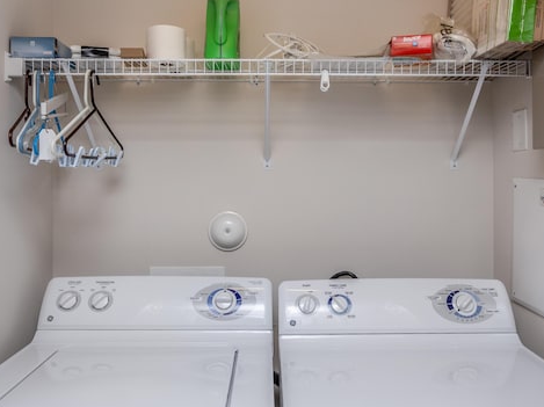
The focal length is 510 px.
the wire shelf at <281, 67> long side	5 feet
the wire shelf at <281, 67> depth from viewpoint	5 feet
